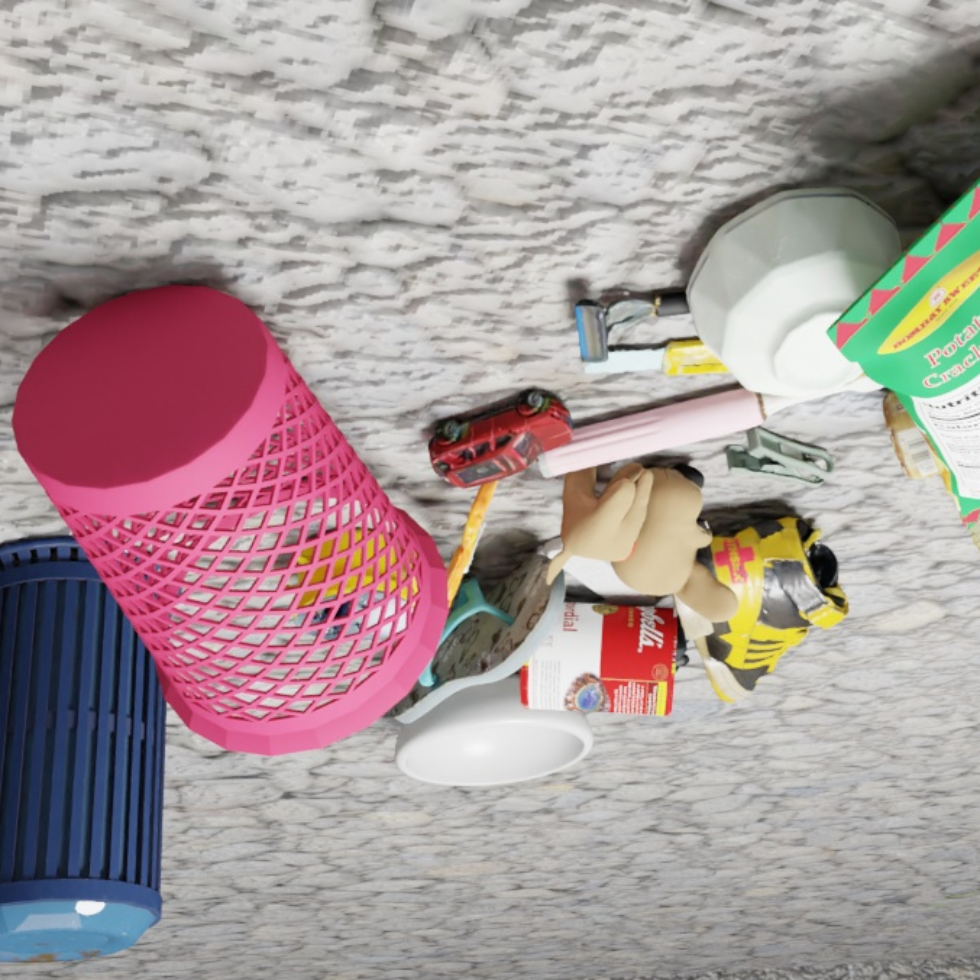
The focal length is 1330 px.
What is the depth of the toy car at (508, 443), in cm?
80.6
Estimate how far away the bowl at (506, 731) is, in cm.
119.9
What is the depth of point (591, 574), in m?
1.005
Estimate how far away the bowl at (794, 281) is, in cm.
68.3
